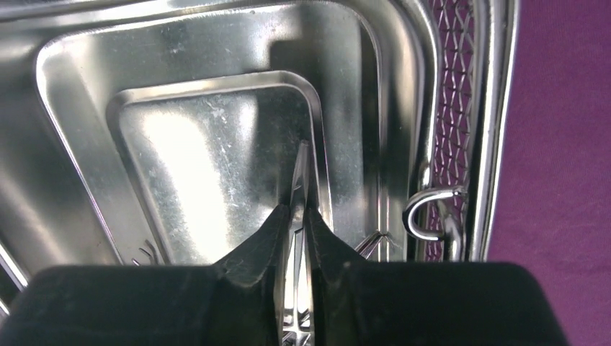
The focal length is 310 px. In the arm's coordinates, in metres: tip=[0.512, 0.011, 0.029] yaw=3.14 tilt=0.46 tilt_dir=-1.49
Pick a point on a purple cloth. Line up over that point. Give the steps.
Purple cloth: at (552, 221)
Spot straight below the gripper: (295, 212)
Error right in the picture ≈ 0.131 m
Error up in the picture ≈ -0.008 m
Picture right, in the arm's axes = (cos(yaw), sin(yaw)) = (cos(3.14), sin(3.14)) = (-1.000, 0.002)
Picture up, in the arm's axes = (-sin(yaw), cos(yaw)) = (-0.002, -1.000)
Move = error right × picture right + error up × picture up = 0.131 × (-1.000, 0.002) + (-0.008) × (-0.002, -1.000) = (-0.131, 0.008) m
Goal = tip + move = (0.512, 0.011) + (-0.131, 0.008) = (0.381, 0.019) m
Distance to move = √((-0.131)² + 0.008²) = 0.131 m
Lined up before the move (within 0.02 m)? 0.131 ≥ 0.02, so no
